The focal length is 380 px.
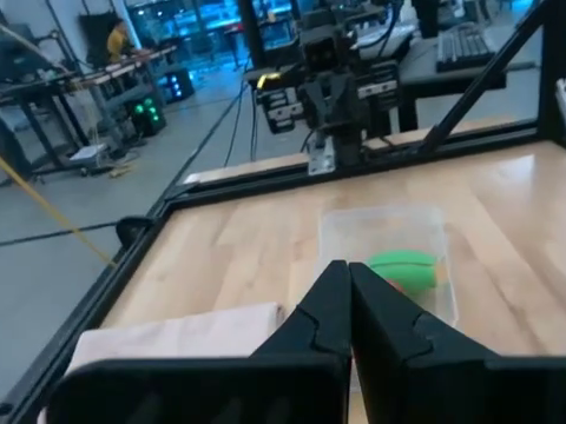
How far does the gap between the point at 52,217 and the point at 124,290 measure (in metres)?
2.99

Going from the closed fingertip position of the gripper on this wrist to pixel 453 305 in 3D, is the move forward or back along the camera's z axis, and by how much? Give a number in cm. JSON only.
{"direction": "forward", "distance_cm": 27.5}

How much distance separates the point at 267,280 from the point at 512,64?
2.537 feet

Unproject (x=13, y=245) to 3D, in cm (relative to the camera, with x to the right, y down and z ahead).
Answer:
(-188.1, 23.7, 283.0)

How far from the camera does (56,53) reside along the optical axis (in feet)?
12.56

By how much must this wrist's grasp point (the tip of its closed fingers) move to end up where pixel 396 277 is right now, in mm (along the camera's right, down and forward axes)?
(99, 48, 281)

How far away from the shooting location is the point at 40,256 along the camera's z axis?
8.487 ft

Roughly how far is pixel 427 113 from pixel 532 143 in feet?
1.17

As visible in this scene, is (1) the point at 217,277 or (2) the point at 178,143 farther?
(2) the point at 178,143

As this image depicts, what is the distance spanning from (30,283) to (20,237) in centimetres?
81.8

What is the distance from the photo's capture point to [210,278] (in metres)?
0.54

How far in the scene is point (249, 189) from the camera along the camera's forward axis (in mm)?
735

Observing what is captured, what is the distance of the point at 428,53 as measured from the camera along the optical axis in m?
1.14

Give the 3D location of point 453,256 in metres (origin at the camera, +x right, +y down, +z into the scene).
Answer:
(0.208, 0.054, 0.449)

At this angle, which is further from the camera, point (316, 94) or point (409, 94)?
point (409, 94)

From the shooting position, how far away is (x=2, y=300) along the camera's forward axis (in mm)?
2212

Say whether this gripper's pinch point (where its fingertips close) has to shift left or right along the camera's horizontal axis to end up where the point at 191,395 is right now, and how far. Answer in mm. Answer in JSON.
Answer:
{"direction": "left", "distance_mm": 28}

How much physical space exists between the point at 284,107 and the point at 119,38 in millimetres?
4587

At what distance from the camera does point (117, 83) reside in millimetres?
4164

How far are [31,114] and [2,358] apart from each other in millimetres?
2752

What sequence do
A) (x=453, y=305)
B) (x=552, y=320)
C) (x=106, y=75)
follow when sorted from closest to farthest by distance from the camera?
(x=552, y=320), (x=453, y=305), (x=106, y=75)

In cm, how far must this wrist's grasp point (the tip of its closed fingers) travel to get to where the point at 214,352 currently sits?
32.9

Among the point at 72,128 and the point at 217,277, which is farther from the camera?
the point at 72,128

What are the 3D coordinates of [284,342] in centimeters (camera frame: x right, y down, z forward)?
(0.0, 2.1, 6.2)

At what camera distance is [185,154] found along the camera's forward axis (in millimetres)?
3626

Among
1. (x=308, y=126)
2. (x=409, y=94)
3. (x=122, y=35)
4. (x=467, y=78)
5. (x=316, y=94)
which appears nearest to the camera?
(x=316, y=94)

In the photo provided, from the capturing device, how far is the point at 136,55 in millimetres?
4425
